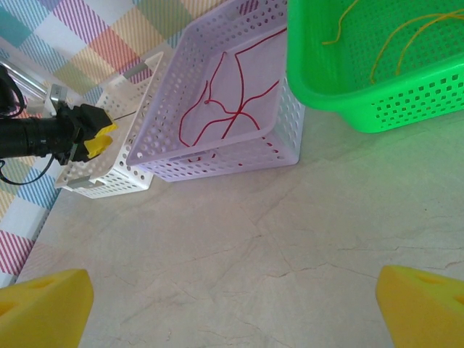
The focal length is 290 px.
In the photo, does the white basket located at (105,177) appear to the left of the hand?
[1] Yes
[2] No
1
Straight-line distance, gripper fingertips to the green basket located at (329,75)?
[1] 147 mm
[2] 686 mm
[3] 317 mm
[4] 1481 mm
3
How much further along its pointing direction must the tool tip go to reach the level of the white basket located at (105,177)?
[1] 176 mm
[2] 350 mm
2
